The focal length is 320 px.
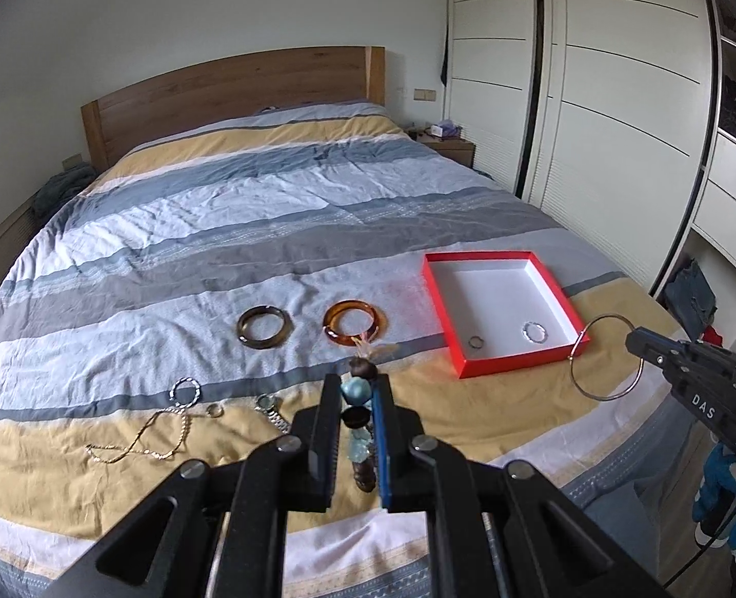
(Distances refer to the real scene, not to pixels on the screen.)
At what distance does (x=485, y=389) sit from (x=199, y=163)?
49.87 inches

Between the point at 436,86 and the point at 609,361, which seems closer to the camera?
the point at 609,361

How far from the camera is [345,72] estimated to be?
1508 millimetres

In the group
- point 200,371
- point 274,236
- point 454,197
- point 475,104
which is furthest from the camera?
point 475,104

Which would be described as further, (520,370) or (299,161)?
(299,161)

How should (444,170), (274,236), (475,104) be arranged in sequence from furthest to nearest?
(475,104)
(444,170)
(274,236)

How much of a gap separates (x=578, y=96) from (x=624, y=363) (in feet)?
4.20

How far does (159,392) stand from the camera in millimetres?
321

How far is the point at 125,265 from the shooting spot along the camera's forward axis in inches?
20.94

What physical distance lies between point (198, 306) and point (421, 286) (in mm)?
349

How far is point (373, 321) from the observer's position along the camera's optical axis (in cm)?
41.8

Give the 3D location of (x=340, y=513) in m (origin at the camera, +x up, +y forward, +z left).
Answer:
(-0.197, 0.241, 0.023)

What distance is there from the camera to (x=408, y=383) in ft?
1.17

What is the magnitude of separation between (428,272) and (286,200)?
463 millimetres

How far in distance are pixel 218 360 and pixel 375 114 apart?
1.51 m

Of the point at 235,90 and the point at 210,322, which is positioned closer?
the point at 210,322

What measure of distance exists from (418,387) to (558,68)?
1583 mm

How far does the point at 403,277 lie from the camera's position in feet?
1.64

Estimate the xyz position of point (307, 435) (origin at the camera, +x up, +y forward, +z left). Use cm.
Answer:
(-3.7, 7.9, 1.6)

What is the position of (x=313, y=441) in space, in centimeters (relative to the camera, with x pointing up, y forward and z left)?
(-3.8, 7.7, 1.4)

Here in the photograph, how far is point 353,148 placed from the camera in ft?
3.83

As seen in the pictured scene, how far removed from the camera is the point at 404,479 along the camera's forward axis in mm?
67

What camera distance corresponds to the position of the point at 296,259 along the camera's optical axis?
543mm
